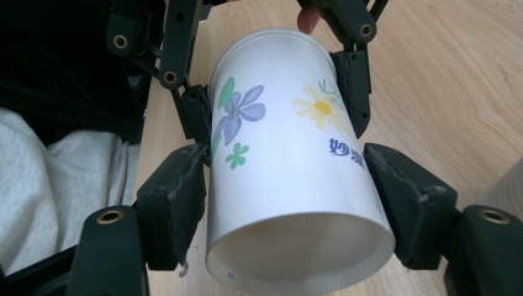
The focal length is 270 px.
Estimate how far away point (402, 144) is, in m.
0.215
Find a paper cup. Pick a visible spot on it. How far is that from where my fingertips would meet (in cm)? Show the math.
Where the fingertips would meet: at (282, 163), depth ≈ 11.2 cm
Paper cup: at (300, 237), depth ≈ 6.5 cm
Ahead = object depth - fingertip depth = 6.5 - 11.2 = -4.7 cm
Right of the fingertips ≈ 0.1 cm
Down from the fingertips ≈ 1.5 cm
Total distance = sqrt(ahead^2 + right^2 + down^2) = sqrt((-4.7)^2 + 0.1^2 + 1.5^2) = 4.9 cm
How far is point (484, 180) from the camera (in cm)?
18.6
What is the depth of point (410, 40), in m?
0.283
